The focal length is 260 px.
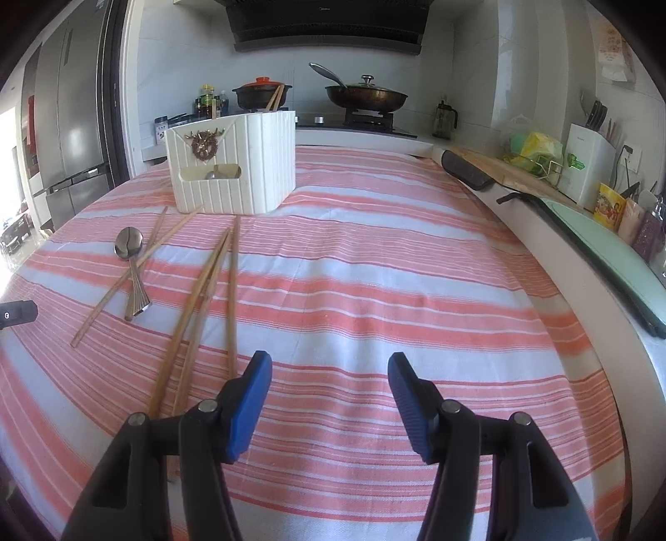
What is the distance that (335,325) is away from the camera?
16.7 cm

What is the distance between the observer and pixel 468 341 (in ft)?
0.521

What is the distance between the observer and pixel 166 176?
47.3 centimetres

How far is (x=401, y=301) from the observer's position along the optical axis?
189mm

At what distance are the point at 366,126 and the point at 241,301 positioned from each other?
856mm

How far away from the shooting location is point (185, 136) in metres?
0.231

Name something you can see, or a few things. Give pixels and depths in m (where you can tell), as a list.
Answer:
- metal spoon [128, 246]: 0.221 m
- red-lidded pot [260, 91]: 0.738 m
- cutting board [499, 170]: 0.335 m
- wok [366, 97]: 0.699 m
- knife block [590, 162]
- green board [612, 246]

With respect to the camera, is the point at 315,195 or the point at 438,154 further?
the point at 438,154

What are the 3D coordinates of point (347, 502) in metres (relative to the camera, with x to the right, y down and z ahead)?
(0.009, 0.096, 0.083)

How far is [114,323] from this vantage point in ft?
0.497

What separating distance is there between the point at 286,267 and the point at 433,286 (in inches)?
4.98

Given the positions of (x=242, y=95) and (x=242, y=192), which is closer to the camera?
(x=242, y=192)

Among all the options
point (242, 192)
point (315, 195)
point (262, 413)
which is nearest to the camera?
point (262, 413)

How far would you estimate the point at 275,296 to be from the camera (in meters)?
0.188

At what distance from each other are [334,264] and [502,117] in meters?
0.883

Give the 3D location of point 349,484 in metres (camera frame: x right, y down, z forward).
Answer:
(0.009, 0.090, 0.091)

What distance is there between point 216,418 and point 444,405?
0.074m

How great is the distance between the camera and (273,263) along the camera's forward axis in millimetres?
221
